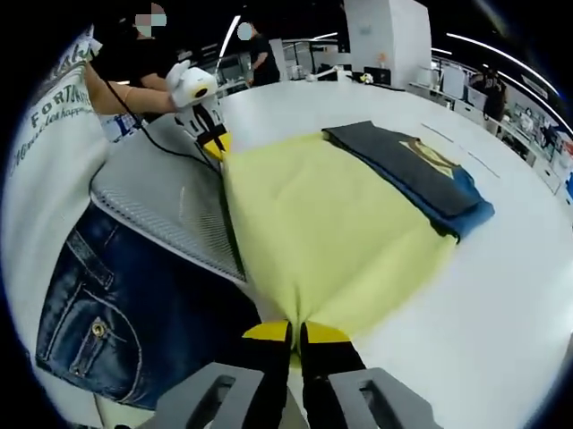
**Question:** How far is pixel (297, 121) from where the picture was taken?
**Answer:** 44.8 centimetres

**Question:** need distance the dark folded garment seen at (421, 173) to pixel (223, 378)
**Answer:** 33.0 centimetres

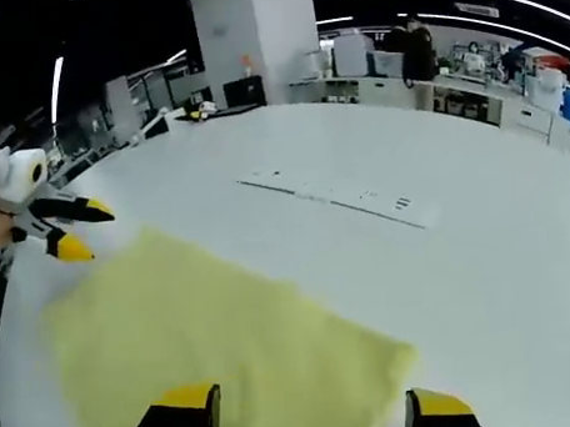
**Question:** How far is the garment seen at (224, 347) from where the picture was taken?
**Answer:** 17.1 centimetres

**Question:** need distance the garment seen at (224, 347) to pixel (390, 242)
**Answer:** 17.6 centimetres

